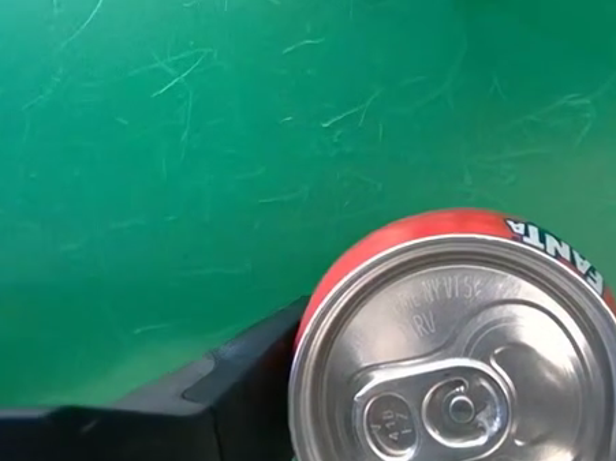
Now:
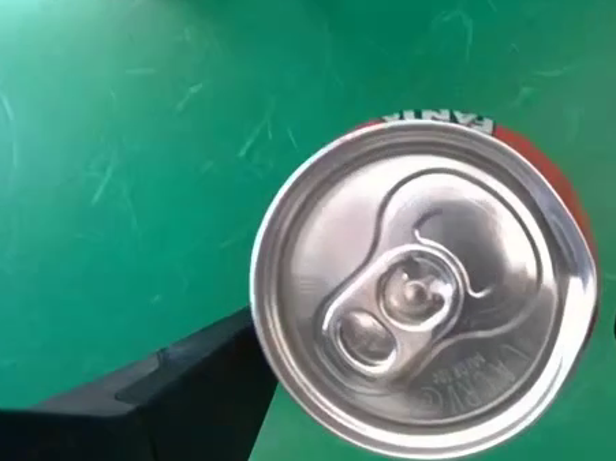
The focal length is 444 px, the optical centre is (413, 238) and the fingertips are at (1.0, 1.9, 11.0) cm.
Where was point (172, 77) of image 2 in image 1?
[294, 18]
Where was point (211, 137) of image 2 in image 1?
[303, 93]
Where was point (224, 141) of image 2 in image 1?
[314, 104]
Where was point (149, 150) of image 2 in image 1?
[235, 75]
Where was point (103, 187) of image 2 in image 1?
[170, 85]
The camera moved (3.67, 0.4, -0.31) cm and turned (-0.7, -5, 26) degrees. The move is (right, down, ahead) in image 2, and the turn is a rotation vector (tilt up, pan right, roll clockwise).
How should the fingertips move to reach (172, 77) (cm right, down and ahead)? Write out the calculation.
Same point in image 1: (294, 18)
Lens distortion: small
Without the rotation = (294, 18) rotated by (0.7, 5, -26) degrees = (250, 82)
Shift in x = 250 - 172 = 78 px
Pixels from centre = 250 - 413 = -163 px
Depth = (focal length · move right - pixels from centre · move ahead) / shift = (444 · 3.67 - (-163) · (-0.31)) / 78 = (1629.48 - 50.53) / 78 = 1578.95 / 78 = 20.2 cm
Right of the camera ≈ -11.1 cm
Down from the camera ≈ -7.5 cm
From the fingertips = (right, down, depth) - fingertips = (-11.1, -7.5, 20.2) - (1.0, 1.9, 11.0) = (-12.1, -9.4, 9.2) cm
Between the fingers? no
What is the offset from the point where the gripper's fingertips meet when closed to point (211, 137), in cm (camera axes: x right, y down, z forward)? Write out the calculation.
Same point in image 1: (303, 93)
Lens distortion: small
Without the rotation = (303, 93) rotated by (0.7, 5, -26) degrees = (290, 144)
Shift in x = 290 - 211 = 79 px
Pixels from centre = 290 - 413 = -123 px
Depth = (focal length · move right - pixels from centre · move ahead) / shift = (444 · 3.67 - (-123) · (-0.31)) / 79 = (1629.48 - 38.13) / 79 = 1591.35 / 79 = 20.1 cm
Right of the camera ≈ -9.3 cm
Down from the camera ≈ -4.7 cm
From the fingertips = (right, down, depth) - fingertips = (-9.3, -4.7, 20.1) - (1.0, 1.9, 11.0) = (-10.3, -6.6, 9.1) cm
Between the fingers? no
